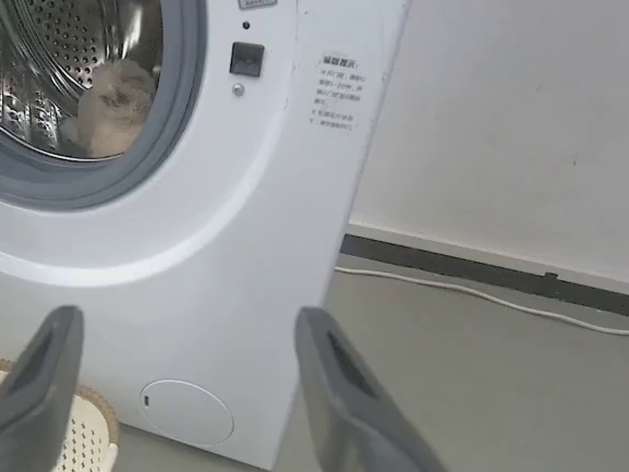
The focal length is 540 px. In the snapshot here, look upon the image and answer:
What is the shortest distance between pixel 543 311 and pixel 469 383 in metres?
0.257

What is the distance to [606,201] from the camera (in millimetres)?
989

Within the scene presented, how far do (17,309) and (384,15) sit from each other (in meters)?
0.456

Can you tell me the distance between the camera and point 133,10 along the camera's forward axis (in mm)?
752

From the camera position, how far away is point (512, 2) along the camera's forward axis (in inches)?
33.74

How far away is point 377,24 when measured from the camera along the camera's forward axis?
36.1 centimetres

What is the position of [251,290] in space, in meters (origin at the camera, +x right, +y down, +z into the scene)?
(-0.056, 0.048, 0.478)

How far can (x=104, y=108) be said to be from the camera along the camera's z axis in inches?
22.63

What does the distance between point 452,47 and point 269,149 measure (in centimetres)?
56.8

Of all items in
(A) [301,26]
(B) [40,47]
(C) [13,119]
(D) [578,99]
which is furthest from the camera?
(D) [578,99]

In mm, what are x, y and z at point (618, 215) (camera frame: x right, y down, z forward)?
(474, -28, 998)

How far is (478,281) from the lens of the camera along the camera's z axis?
1080 millimetres

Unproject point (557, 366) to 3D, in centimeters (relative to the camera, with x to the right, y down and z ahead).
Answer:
(37.7, 21.1, 94.5)

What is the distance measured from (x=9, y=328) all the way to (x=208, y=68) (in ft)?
1.268

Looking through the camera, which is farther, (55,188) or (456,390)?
(456,390)

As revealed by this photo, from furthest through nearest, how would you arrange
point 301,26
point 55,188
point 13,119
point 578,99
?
point 578,99 → point 13,119 → point 55,188 → point 301,26

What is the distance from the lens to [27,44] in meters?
0.779

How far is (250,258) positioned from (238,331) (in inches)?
3.46

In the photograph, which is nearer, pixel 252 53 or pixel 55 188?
pixel 252 53

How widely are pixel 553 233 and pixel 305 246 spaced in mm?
699

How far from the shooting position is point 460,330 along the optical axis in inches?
38.21

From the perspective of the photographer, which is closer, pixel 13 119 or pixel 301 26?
pixel 301 26

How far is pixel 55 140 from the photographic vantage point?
716mm
